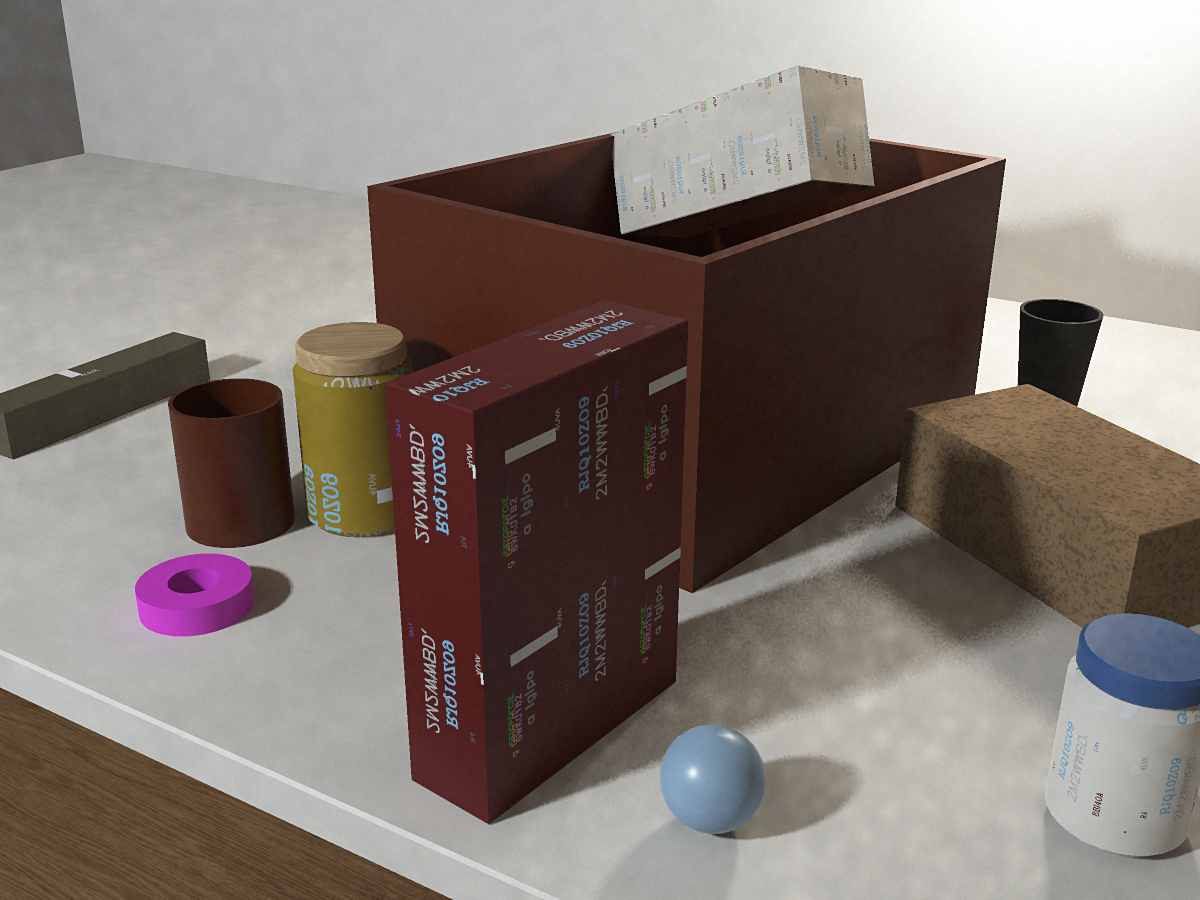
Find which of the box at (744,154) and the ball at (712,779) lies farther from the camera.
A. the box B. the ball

A

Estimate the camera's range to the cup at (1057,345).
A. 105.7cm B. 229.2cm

A

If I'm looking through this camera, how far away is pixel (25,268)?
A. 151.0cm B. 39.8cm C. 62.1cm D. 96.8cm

A

